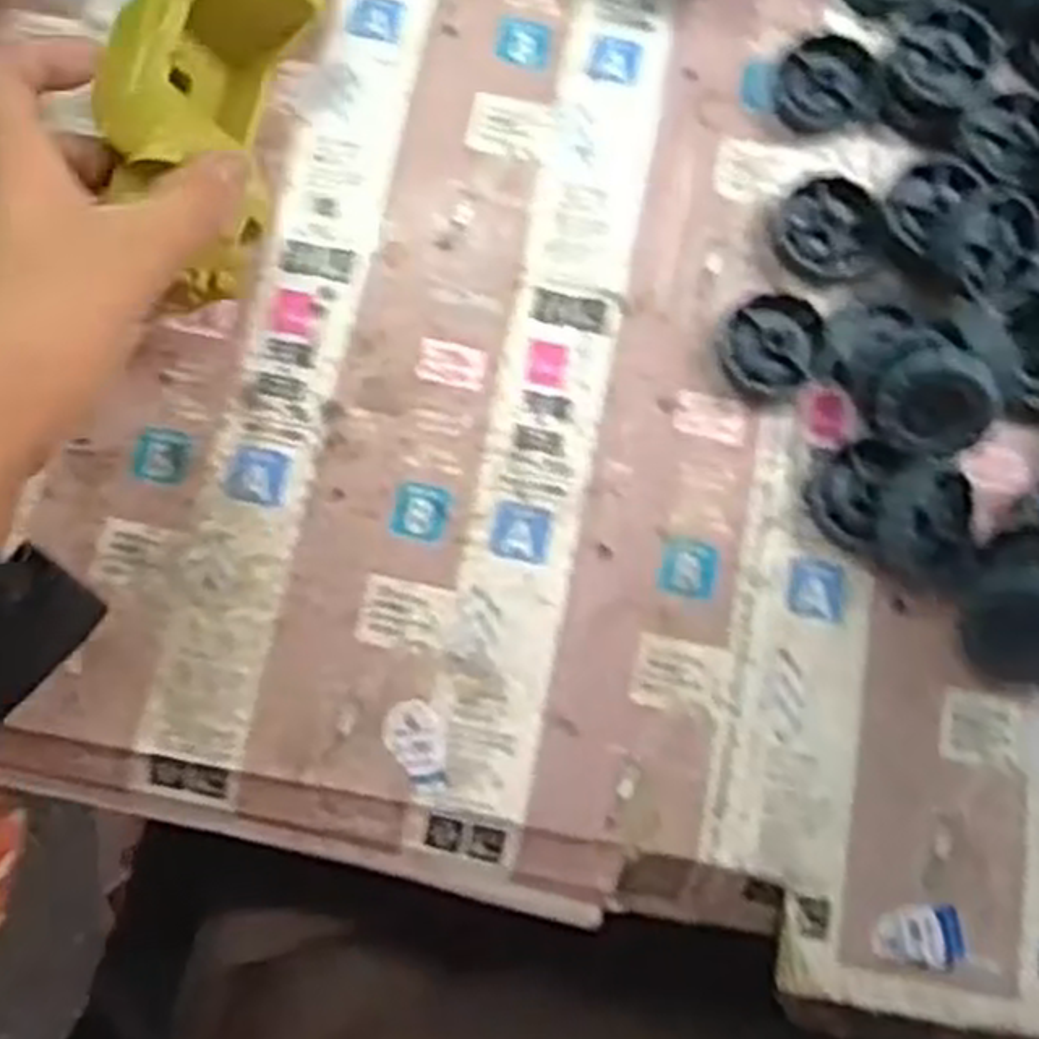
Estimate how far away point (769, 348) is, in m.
0.436
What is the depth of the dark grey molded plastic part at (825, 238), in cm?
45.1
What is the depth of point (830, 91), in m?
0.462
